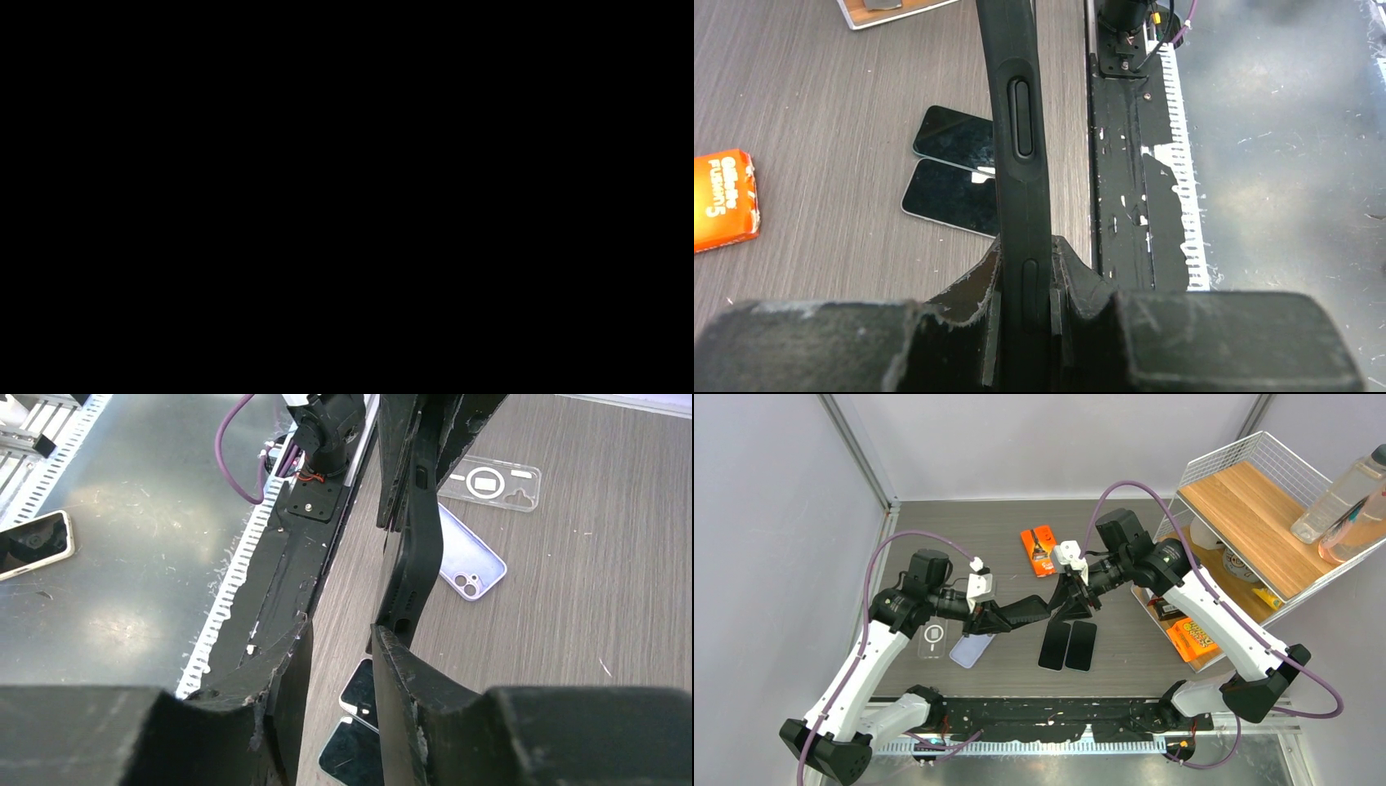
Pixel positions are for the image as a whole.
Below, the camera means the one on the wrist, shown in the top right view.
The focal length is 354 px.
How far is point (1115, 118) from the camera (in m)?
0.475
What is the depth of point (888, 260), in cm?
38.7
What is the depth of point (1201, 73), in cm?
51.3
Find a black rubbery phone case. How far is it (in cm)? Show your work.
Position in the image: (1020, 122)
Opposite edges: (996, 166), (1046, 161)
Apparent size = sqrt((1046 - 996)^2 + (166 - 161)^2) = 50 px
True size ≈ 1.1 cm
Depth = focal length * true size / apparent size = 354 * 1.1 / 50 = 7.8 cm
